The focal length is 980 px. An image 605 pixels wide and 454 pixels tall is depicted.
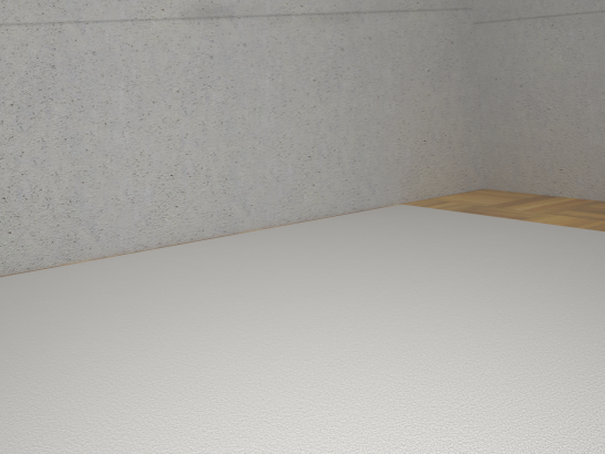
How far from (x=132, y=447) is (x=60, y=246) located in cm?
251

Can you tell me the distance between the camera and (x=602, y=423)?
8.09 ft

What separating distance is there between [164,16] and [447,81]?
200cm

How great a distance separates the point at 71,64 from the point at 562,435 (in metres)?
3.24

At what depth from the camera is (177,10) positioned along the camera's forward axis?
509 cm

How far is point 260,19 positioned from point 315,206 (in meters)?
1.13

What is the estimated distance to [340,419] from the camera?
2.63 metres

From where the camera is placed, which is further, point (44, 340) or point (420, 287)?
point (420, 287)

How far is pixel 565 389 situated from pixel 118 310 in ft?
6.17

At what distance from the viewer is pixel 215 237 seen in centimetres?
537

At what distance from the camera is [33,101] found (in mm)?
4733

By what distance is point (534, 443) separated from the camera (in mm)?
2382

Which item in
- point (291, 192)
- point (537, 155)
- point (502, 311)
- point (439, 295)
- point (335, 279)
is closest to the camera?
point (502, 311)

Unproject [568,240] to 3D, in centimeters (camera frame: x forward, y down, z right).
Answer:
(461, 6, 125)

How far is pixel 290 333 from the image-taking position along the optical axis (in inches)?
135

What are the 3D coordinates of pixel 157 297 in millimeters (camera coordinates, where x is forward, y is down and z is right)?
(4101, 279, -588)

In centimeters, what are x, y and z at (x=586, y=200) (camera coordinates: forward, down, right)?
(568, -15, 165)

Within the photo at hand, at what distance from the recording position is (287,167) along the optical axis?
5579 millimetres

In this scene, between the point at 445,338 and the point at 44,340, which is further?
the point at 44,340

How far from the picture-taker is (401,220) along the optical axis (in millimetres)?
5464

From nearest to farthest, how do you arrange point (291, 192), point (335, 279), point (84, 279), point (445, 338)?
point (445, 338) < point (335, 279) < point (84, 279) < point (291, 192)

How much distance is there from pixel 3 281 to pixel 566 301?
2543 millimetres

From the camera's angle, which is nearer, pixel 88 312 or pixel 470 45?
pixel 88 312
